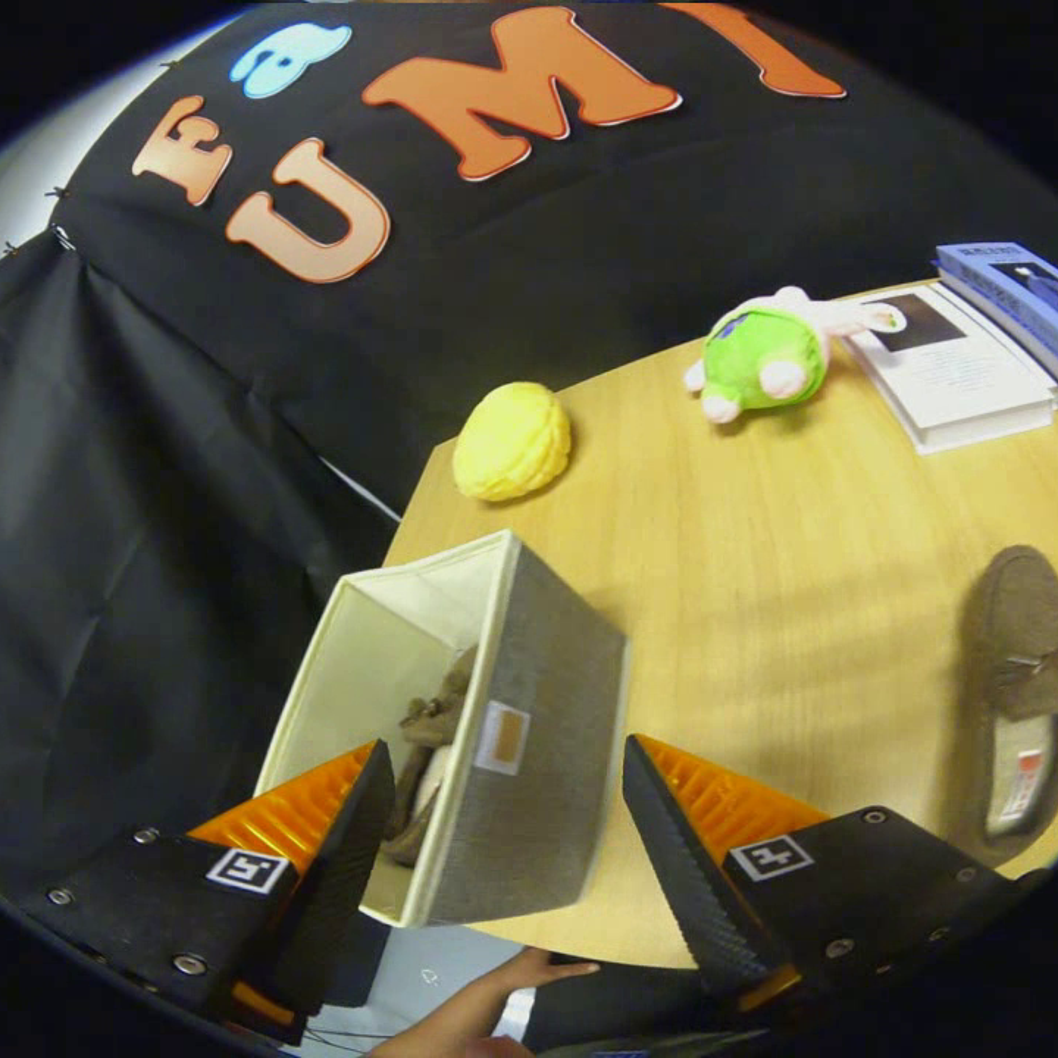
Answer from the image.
1. Assess: is the yellow ball narrow enough for a finger spread of 200 mm? Reply YES or NO.
YES.
2. Using the wrist camera's axes, express the position of the green plush toy at (769, 357) relative to the yellow ball at (512, 440) as left/right, up/down and forward/back distances. [mm]
Right: 218 mm / up: 43 mm / back: 211 mm.
3. Which is true of the yellow ball compared with the storage box at (490, 735): it is farther from the camera, or it is closer to the camera?
Farther.
4. When the storage box at (490, 735) is moved to the green plush toy, does it go right or left in the photo?
Right.
5. In the picture, does the path from the green plush toy to the storage box at (490, 735) go down or up?
Down.
